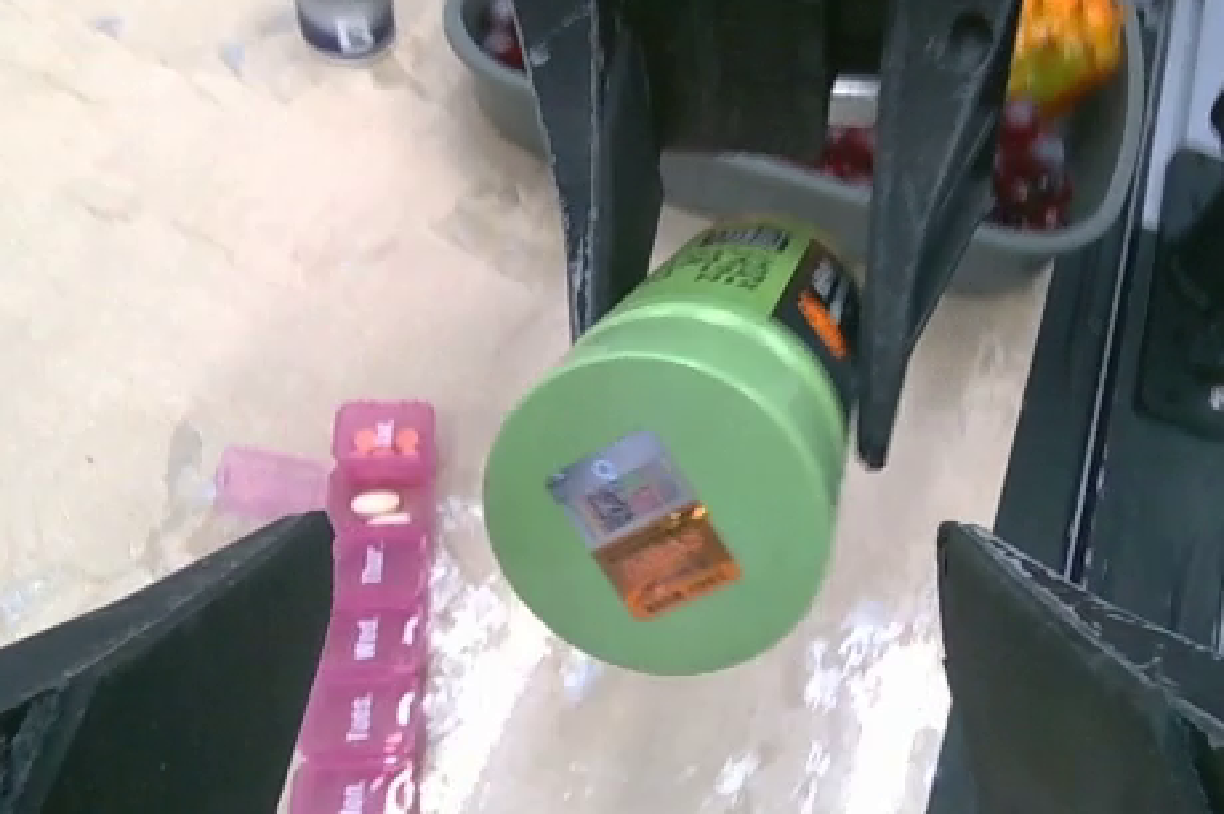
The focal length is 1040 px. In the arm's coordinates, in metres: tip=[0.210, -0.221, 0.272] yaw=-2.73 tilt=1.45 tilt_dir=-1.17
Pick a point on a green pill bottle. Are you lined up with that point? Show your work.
Green pill bottle: at (661, 485)
Spot straight below the gripper: (630, 546)
Gap right in the picture ≈ 0.003 m
Gap up in the picture ≈ 0.003 m
Picture right, in the arm's axes = (cos(yaw), sin(yaw)) = (cos(-2.73), sin(-2.73)) = (-0.916, -0.400)
Picture up, in the arm's axes = (-sin(yaw), cos(yaw)) = (0.400, -0.916)
Move = gap right × picture right + gap up × picture up = 0.003 × (-0.916, -0.400) + 0.003 × (0.400, -0.916) = (-0.002, -0.004) m
Target = tip + move = (0.210, -0.221) + (-0.002, -0.004) = (0.208, -0.225) m
Length of the move = √((-0.002)² + (-0.004)²) = 0.004 m
Lined up (within 0.02 m)? 0.004 < 0.02, so yes
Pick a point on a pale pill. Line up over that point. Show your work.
Pale pill: at (371, 501)
Spot straight below the gripper: (630, 546)
Gap right in the picture ≈ -0.094 m
Gap up in the picture ≈ 0.133 m
Picture right, in the arm's axes = (cos(yaw), sin(yaw)) = (cos(-2.73), sin(-2.73)) = (-0.916, -0.400)
Picture up, in the arm's axes = (-sin(yaw), cos(yaw)) = (0.400, -0.916)
Move = gap right × picture right + gap up × picture up = -0.094 × (-0.916, -0.400) + 0.133 × (0.400, -0.916) = (0.139, -0.084) m
Target = tip + move = (0.210, -0.221) + (0.139, -0.084) = (0.349, -0.305) m
Length of the move = √(0.139² + (-0.084)²) = 0.162 m
Lined up before the move (within 0.02 m)? 0.162 ≥ 0.02, so no
